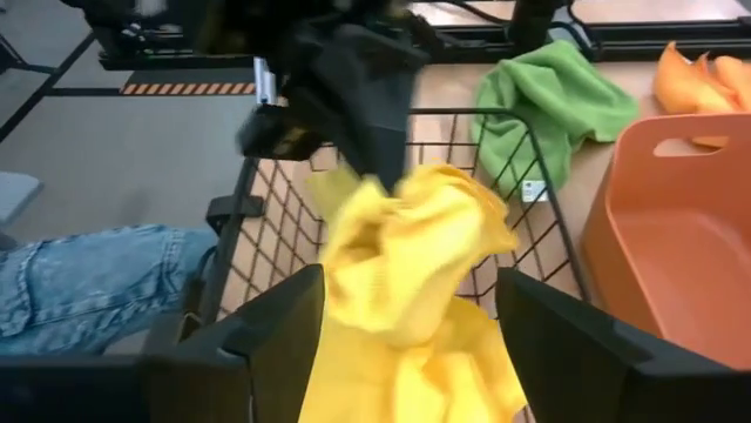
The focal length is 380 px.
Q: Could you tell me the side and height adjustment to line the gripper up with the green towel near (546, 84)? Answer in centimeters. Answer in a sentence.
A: To point right at the green towel, I need to shift 19.2 cm to the right and 4.1 cm up.
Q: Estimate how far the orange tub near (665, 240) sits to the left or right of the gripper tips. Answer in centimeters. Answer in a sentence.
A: Taken left-right from the claw, the orange tub is located 27.0 cm to the right.
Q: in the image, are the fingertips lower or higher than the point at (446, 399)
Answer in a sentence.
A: The fingertips are higher in the image.
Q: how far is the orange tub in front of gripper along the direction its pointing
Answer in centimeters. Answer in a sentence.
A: The along-axis distance from the fingertips to the orange tub works out to 24.0 cm.
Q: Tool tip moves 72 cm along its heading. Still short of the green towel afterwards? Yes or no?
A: No.
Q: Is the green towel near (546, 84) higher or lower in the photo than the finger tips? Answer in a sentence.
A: In the photo, the green towel near (546, 84) appears higher than the finger tips.
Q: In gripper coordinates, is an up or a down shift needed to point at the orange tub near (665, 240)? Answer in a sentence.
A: To aim directly at the orange tub near (665, 240), the end effector must shift, in its own frame, down.
